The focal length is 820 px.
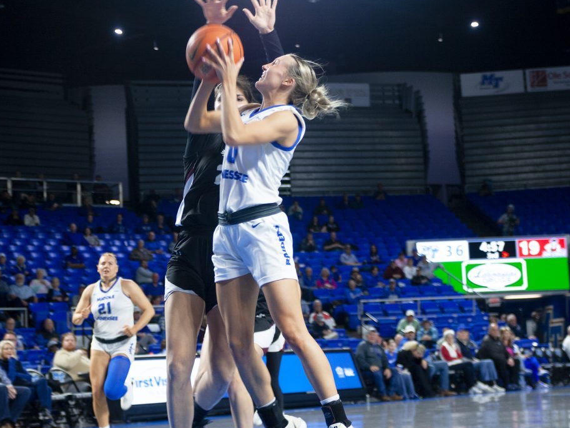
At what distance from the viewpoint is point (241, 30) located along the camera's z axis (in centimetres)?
2497

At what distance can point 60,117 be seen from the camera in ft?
89.8

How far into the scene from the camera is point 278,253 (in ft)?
14.4

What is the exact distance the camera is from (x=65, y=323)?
52.7 ft

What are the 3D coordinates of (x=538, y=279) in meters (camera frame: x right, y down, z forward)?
(7.40, 1.91, 24.25)

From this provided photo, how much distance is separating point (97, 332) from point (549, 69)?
87.2ft

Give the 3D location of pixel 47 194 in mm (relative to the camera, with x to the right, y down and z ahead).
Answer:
(-6986, -588, 23984)

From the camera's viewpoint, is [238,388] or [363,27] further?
[363,27]

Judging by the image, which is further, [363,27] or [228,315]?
[363,27]

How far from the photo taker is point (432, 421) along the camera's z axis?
9.96 m

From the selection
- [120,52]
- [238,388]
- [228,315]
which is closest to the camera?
[228,315]

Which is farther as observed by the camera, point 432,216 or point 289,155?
point 432,216

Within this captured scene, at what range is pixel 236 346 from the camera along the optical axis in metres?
4.64

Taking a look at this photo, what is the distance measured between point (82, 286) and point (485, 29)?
1725cm

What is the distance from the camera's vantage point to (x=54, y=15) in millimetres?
23692

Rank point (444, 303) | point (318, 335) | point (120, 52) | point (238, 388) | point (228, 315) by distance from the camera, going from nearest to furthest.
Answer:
point (228, 315)
point (238, 388)
point (318, 335)
point (444, 303)
point (120, 52)

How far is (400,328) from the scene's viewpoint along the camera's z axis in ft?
61.0

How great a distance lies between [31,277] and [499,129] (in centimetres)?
1978

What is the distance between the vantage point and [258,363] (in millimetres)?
4861

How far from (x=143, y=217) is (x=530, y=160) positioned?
15584mm

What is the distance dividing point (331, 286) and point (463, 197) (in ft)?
37.7

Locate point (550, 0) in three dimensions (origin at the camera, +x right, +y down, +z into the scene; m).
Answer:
(8.28, -6.66, 25.82)

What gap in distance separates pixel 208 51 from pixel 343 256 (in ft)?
62.6
